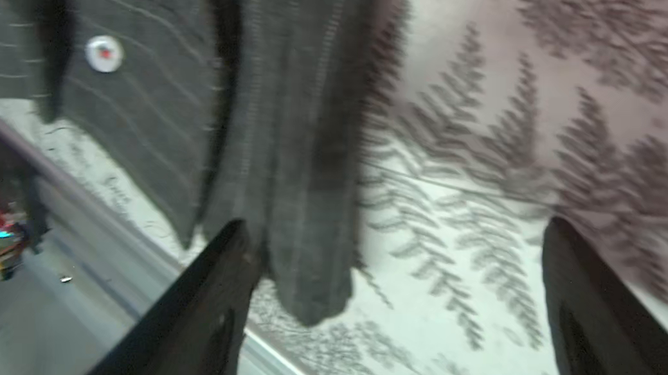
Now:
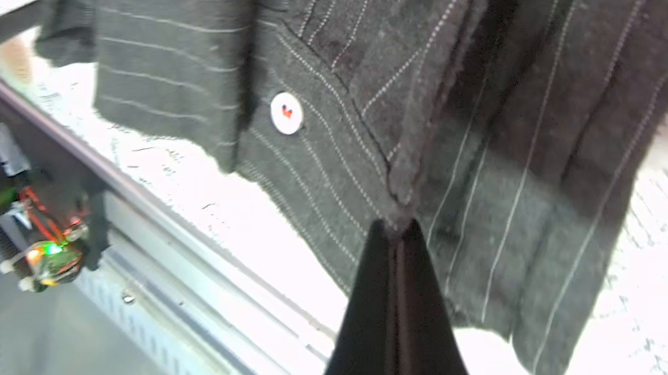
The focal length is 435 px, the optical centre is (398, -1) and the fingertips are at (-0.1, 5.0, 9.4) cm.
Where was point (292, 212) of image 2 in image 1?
[112, 144]
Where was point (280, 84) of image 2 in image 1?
[96, 28]
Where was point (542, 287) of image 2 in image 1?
[283, 228]
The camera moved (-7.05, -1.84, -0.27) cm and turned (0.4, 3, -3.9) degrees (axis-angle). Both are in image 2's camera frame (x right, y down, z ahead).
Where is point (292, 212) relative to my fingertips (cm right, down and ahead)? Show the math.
In image 1: (112, 144)
Lens distortion: small
Corrected for the turn = (112, 144) rotated by (-0.4, -3, 3.9) degrees = (68, 132)
Disparity in x = 68 − 292 = -224 px
Pixels from centre = 68 − 398 = -330 px
Depth = (focal length × move right − pixels from centre × move ahead) / disparity = (435 × (-7.05) − (-330) × (-0.27)) / (-224) = (-3066.75 − 89.1) / (-224) = -3155.85 / (-224) = 14.1 cm
Right of the camera ≈ -3.4 cm
Down from the camera ≈ 6.5 cm
Offset = (right, down, depth) − fingertips = (-3.4, 6.5, 14.1) − (-0.1, 5.0, 9.4) = (-3.3, 1.5, 4.7) cm
Is that point where the fingertips would close? no
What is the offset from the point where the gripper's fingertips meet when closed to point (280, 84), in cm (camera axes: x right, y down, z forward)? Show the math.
In image 1: (96, 28)
Lens distortion: small
Corrected for the turn = (96, 28) rotated by (-0.4, -3, 3.9) degrees = (59, 10)
Disparity in x = 59 − 280 = -221 px
Pixels from centre = 59 − 398 = -339 px
Depth = (focal length × move right − pixels from centre × move ahead) / disparity = (435 × (-7.05) − (-339) × (-0.27)) / (-221) = (-3066.75 − 91.53) / (-221) = -3158.28 / (-221) = 14.3 cm
Right of the camera ≈ -3.9 cm
Down from the camera ≈ 2.6 cm
Offset = (right, down, depth) − fingertips = (-3.9, 2.6, 14.3) − (-0.1, 5.0, 9.4) = (-3.8, -2.4, 4.9) cm
Is that point where the fingertips would close? no
